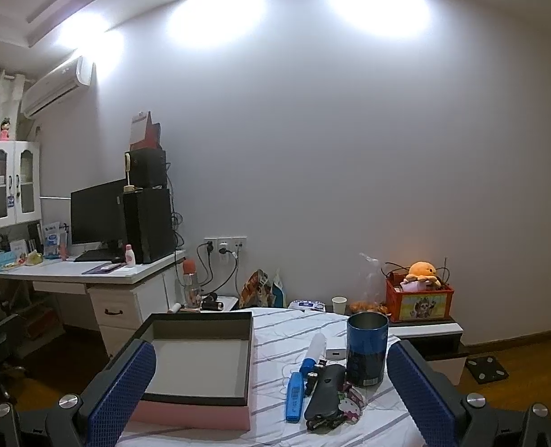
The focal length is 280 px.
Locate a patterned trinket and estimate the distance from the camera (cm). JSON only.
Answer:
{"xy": [351, 403], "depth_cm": 31.3}

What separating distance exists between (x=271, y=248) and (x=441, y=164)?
1045mm

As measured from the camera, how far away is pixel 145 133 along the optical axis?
125.7 centimetres

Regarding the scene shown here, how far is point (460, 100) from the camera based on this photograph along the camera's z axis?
123.4cm

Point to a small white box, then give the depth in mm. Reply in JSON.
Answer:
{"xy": [335, 354], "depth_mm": 456}

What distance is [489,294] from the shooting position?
127.6 cm

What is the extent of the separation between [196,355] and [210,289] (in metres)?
1.093

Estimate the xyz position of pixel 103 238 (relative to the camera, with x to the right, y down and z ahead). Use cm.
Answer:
(-103.4, 5.4, 143.4)

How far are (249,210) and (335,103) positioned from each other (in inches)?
29.06

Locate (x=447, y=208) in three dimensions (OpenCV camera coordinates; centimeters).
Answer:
(93.2, -11.4, 129.5)

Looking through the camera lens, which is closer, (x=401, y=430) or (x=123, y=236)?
(x=401, y=430)

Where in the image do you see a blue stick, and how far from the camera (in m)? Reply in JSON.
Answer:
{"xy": [294, 396], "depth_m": 0.340}

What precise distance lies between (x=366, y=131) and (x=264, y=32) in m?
0.849

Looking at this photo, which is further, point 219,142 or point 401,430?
point 219,142

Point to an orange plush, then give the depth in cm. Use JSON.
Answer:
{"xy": [422, 271], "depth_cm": 119.8}

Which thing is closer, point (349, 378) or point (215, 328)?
point (349, 378)

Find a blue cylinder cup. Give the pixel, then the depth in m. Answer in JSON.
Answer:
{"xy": [367, 349], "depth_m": 0.361}

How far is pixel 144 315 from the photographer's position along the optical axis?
108.0 cm

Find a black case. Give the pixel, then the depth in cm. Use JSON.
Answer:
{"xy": [324, 392], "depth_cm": 33.4}

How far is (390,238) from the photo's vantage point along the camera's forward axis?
53.36 inches

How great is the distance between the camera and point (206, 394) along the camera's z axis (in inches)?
13.98

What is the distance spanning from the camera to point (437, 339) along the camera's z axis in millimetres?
1030

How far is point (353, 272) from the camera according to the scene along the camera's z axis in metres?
1.396
